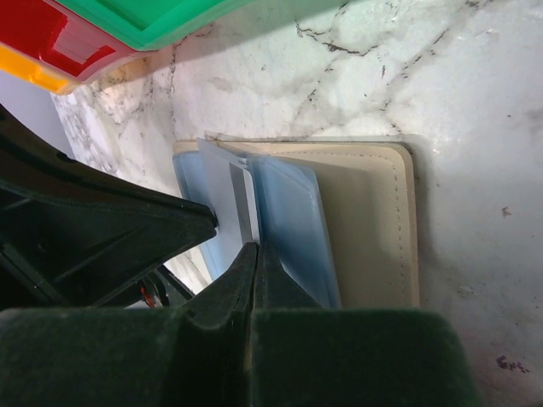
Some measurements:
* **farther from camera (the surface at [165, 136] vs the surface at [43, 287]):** the surface at [165, 136]
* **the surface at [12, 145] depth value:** 14.4 centimeters
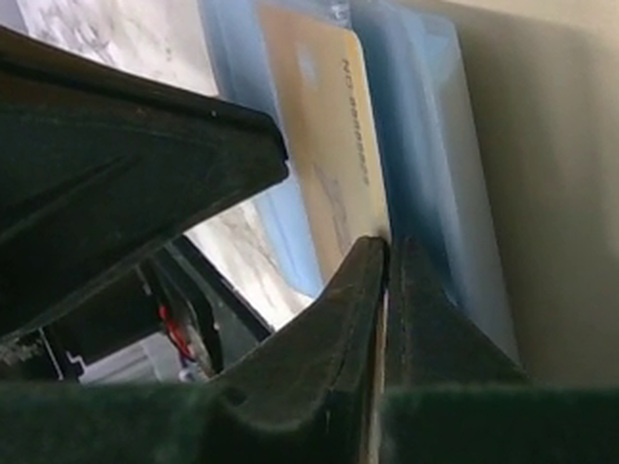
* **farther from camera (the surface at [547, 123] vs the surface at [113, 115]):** the surface at [113, 115]
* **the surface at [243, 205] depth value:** 28.5 centimeters
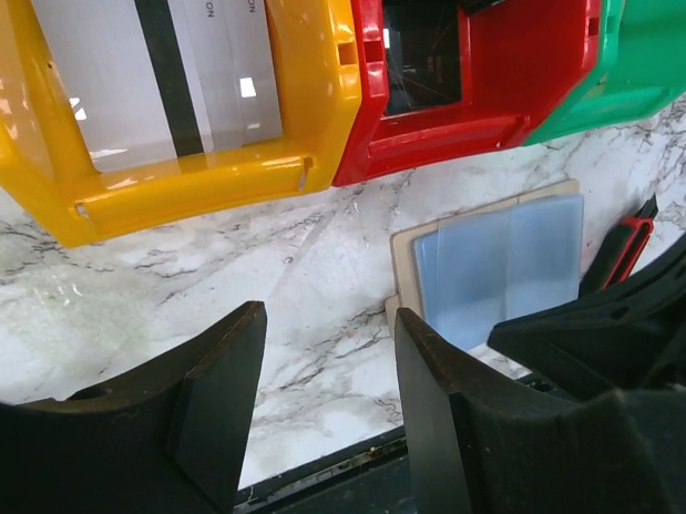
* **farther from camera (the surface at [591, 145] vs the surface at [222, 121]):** the surface at [591, 145]
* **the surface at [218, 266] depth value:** 23.6 centimeters
